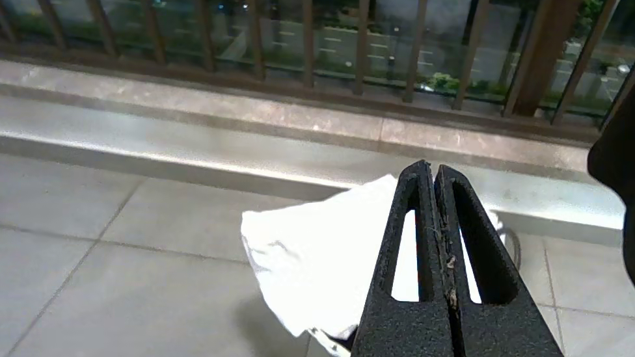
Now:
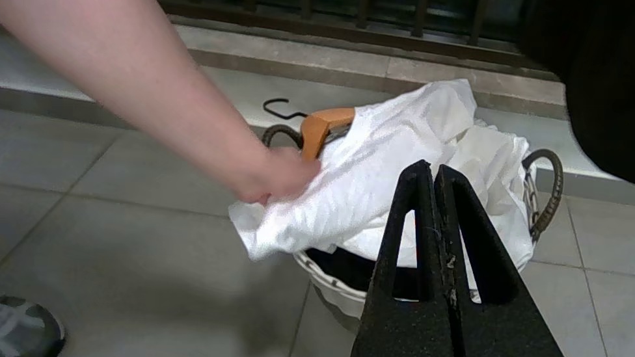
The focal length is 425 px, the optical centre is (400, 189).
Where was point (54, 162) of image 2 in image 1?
[84, 210]
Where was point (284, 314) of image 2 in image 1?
[291, 353]
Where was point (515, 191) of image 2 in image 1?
hidden
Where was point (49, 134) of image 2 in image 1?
[78, 182]
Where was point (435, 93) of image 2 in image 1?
hidden
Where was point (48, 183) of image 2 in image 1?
[80, 230]
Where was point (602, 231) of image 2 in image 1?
[574, 271]
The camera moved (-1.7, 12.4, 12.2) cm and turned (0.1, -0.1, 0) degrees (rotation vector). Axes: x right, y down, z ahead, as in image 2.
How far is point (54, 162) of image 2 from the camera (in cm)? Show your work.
In image 1: (84, 210)
Lens distortion: small
Without the rotation = (84, 210) rotated by (-0.1, 0.1, 0) degrees = (85, 211)
Disparity in y = 211 − 162 = 49 px
Pixels from centre = 211 − 189 = 22 px
Depth = (focal length × move down − pixels from centre × move ahead) ÷ disparity = (425 × 12.4 − 22 × 12.2) ÷ 49 = (5270 − 268.4) ÷ 49 = 5001.6 ÷ 49 = 102.1 cm
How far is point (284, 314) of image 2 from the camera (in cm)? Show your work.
In image 1: (291, 353)
Lens distortion: small
Without the rotation = (291, 353) rotated by (-0.1, 0.1, 0) degrees = (292, 354)
Disparity in y = 354 − 314 = 40 px
Pixels from centre = 354 − 189 = 165 px
Depth = (focal length × move down − pixels from centre × move ahead) ÷ disparity = (425 × 12.4 − 165 × 12.2) ÷ 40 = (5270 − 2013) ÷ 40 = 3257 ÷ 40 = 81.4 cm
